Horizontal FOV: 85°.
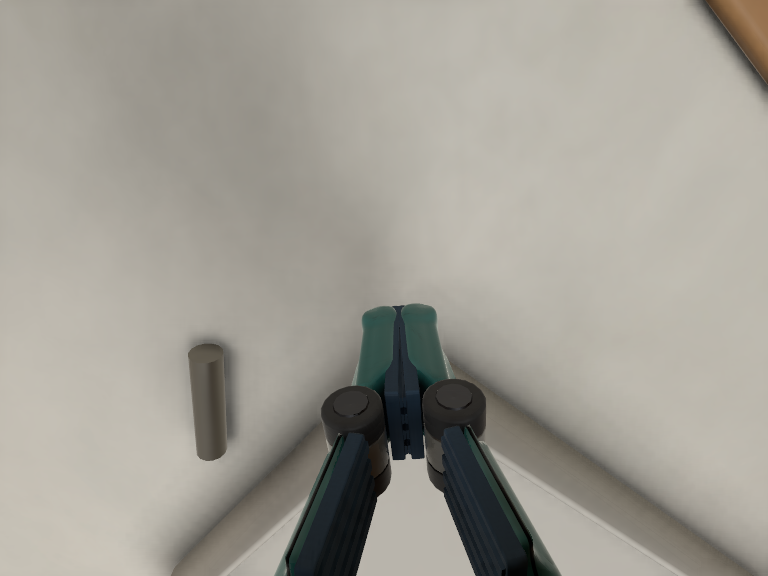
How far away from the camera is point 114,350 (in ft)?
0.693

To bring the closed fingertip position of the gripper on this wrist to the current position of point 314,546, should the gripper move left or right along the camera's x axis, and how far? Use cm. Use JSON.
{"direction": "left", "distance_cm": 1.8}

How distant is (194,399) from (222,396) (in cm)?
1.3

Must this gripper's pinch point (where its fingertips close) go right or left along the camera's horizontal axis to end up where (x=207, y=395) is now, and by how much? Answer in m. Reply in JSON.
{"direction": "left", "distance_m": 0.092}

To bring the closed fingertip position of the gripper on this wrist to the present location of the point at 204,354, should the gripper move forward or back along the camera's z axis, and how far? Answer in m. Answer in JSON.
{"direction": "forward", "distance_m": 0.066}

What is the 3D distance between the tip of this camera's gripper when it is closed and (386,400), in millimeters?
32

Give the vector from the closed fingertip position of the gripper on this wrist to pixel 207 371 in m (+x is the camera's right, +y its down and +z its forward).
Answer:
(-0.090, 0.017, 0.063)

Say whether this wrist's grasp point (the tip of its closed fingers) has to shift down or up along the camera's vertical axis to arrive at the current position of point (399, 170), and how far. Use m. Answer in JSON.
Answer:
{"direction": "up", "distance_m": 0.070}

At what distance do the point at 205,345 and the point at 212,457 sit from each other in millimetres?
65

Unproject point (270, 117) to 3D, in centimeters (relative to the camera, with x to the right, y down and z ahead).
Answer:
(-4.4, -6.6, 16.0)

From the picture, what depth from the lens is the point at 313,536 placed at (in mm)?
72

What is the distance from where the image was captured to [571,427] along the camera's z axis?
23.2cm

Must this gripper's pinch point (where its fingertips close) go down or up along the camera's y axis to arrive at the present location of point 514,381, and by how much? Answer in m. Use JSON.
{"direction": "down", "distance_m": 0.026}

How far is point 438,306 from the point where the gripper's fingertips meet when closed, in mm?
68

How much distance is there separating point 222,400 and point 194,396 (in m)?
0.014

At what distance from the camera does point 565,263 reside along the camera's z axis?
0.612 feet

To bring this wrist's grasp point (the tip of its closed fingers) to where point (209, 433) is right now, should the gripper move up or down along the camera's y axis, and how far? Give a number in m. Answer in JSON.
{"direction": "down", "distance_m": 0.053}

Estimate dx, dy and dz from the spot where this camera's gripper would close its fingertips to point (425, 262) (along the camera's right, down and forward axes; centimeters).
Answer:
(1.3, -3.4, 5.3)

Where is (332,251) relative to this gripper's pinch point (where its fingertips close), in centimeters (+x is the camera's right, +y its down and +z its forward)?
(-2.9, -3.9, 5.1)

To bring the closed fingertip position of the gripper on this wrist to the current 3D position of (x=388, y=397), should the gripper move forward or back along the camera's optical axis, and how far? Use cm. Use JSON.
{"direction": "back", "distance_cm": 3.2}
